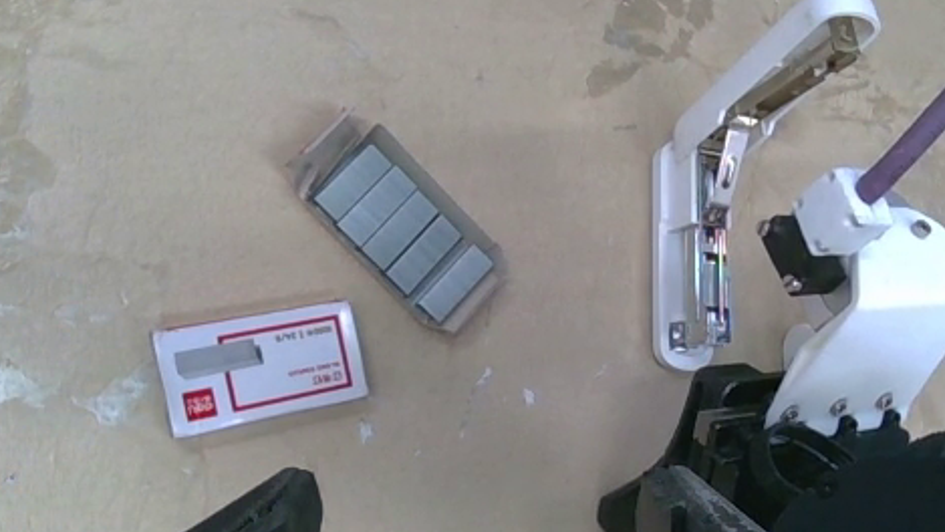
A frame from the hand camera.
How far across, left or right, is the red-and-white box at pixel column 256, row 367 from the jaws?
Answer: Left: 89 millimetres.
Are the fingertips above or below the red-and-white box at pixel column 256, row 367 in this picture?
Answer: Below.
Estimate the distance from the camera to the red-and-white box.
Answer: 301 millimetres.
